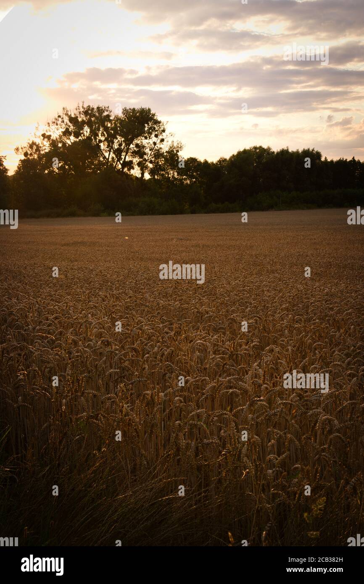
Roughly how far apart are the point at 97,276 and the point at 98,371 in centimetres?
961

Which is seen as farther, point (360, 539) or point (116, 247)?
point (116, 247)

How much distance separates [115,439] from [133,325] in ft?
10.5

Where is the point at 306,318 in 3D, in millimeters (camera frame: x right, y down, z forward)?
(1953, 420, 8398)

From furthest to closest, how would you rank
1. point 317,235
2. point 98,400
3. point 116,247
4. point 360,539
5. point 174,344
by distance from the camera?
point 317,235
point 116,247
point 174,344
point 98,400
point 360,539

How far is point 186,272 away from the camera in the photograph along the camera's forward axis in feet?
52.7

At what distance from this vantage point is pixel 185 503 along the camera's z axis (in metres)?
3.62

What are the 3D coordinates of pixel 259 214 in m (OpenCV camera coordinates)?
(9.79, -9.79, 67.44)

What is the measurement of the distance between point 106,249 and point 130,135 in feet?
192

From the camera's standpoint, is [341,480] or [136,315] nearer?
[341,480]

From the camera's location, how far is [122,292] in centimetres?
1086

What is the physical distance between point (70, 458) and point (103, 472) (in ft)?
1.09

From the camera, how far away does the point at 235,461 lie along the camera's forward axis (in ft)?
12.2

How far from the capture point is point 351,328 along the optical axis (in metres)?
7.04

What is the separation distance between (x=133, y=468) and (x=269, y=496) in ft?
4.15

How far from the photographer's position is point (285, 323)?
297 inches

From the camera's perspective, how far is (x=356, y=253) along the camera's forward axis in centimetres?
2116

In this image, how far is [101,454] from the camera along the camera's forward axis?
4.11m

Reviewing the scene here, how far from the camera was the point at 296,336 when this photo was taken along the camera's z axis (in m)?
7.12

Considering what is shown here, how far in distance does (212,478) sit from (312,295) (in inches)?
288

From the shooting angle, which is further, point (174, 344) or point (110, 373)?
point (174, 344)

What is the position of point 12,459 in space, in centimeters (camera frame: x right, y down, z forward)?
(-138, 137, 437)

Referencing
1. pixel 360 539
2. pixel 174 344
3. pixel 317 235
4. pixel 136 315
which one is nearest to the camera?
pixel 360 539
